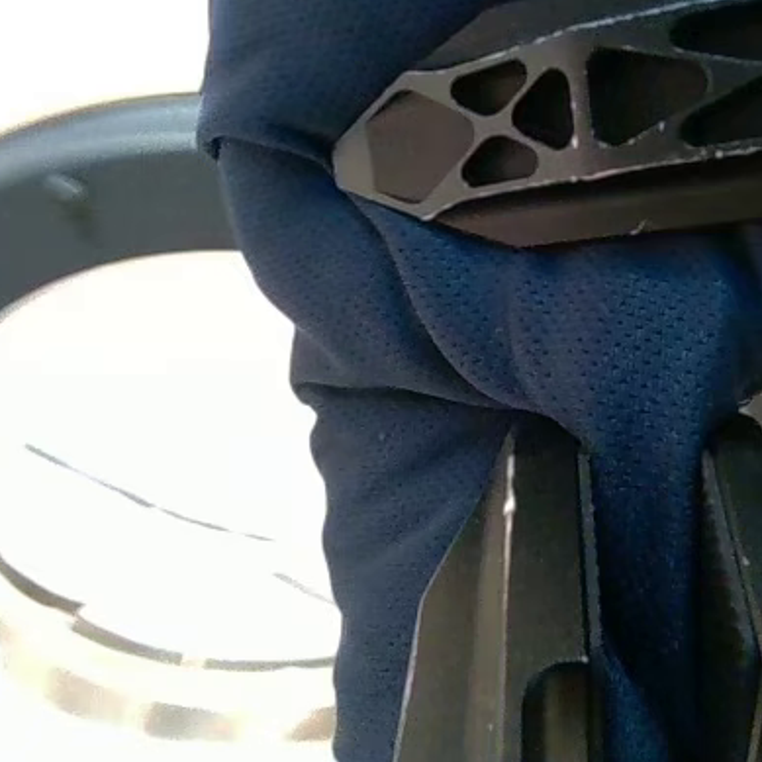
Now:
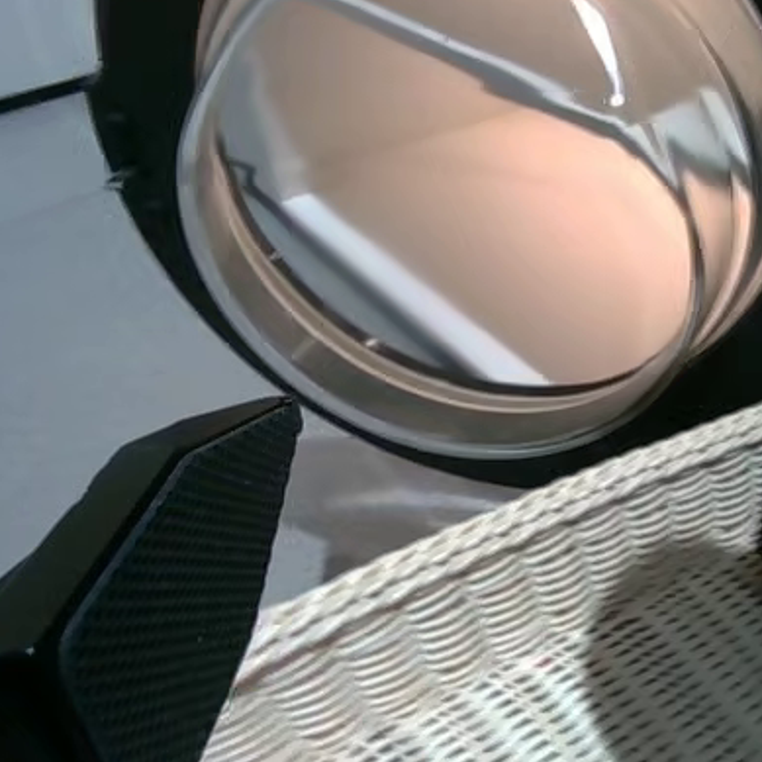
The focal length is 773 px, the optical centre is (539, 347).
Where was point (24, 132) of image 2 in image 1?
out of view
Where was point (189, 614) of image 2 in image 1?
on the gripper
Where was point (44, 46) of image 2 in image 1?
out of view
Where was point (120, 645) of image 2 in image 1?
on the gripper
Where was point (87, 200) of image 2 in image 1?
out of view
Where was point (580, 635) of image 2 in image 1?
out of view
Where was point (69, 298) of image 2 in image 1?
out of view
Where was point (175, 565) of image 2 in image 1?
on the gripper
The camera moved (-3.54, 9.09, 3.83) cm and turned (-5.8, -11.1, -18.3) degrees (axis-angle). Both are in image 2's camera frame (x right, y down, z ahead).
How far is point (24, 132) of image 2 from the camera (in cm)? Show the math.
In image 1: out of view, so can't triangulate
Depth by eye ≈ 141.5 cm
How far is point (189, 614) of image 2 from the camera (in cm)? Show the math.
In image 1: it moves with the camera, so can't triangulate
Depth by eye ≈ 7.9 cm
